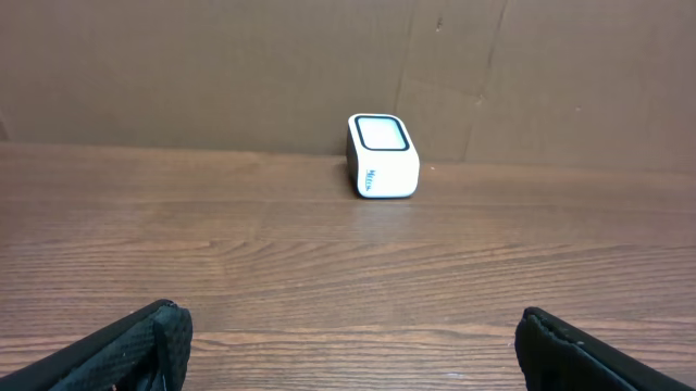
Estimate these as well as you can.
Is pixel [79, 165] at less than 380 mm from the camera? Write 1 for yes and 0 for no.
0
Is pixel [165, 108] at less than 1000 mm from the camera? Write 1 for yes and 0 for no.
1
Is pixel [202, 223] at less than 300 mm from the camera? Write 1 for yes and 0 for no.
0
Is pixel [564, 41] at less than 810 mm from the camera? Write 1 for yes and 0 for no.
1
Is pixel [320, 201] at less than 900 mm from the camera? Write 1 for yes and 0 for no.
1
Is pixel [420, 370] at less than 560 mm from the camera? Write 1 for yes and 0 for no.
1
